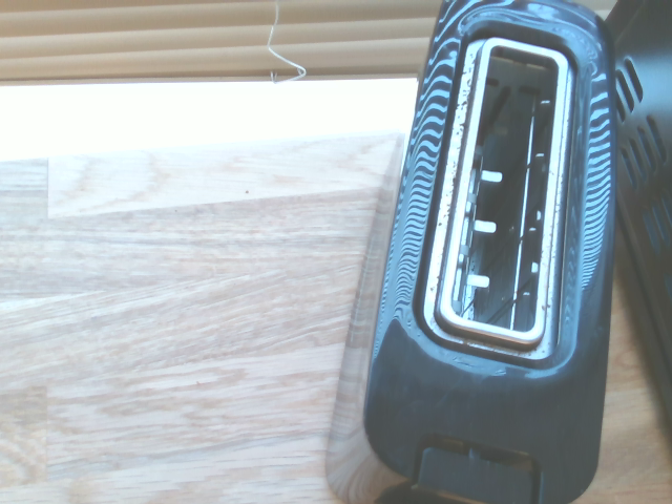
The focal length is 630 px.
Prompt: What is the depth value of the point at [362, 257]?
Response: 37 centimeters

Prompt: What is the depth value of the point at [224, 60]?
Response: 43 centimeters

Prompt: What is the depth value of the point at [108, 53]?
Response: 42 centimeters

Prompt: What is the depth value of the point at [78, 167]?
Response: 37 centimeters

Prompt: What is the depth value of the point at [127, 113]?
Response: 40 centimeters

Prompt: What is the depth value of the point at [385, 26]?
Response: 43 centimeters

